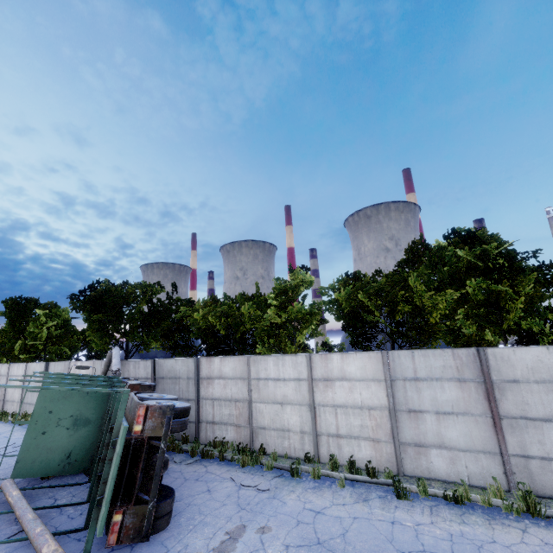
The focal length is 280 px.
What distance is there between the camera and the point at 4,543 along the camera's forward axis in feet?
20.0

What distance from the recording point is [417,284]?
38.2ft

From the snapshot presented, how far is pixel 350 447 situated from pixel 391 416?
6.02ft

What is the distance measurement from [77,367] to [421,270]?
55.4 ft

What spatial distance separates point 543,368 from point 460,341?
89.3 inches

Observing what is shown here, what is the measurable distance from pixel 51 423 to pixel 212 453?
5802mm

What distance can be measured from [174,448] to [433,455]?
32.1 feet

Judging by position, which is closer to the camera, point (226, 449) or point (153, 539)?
point (153, 539)

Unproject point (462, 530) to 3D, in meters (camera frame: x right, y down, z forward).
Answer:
(4.11, 5.60, 6.10)

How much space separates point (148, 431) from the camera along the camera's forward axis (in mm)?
6707

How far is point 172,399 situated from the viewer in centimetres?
865

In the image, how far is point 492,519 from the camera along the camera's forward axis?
638cm

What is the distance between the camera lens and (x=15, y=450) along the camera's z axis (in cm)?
1280

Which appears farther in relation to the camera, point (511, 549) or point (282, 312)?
point (282, 312)

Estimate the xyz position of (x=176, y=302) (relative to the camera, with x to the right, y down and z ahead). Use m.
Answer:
(-8.35, 2.20, 23.12)

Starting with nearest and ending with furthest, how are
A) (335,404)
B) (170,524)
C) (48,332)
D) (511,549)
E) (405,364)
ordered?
1. (511,549)
2. (170,524)
3. (405,364)
4. (335,404)
5. (48,332)

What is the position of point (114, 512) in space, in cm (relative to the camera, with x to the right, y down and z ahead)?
(-354, 516, 604)

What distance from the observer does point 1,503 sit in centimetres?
830

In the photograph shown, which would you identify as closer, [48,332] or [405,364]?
[405,364]

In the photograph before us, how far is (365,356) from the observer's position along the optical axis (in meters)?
9.70

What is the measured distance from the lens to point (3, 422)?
18.7 meters

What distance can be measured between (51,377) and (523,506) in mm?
12914

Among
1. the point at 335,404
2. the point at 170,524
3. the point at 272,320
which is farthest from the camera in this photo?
the point at 272,320
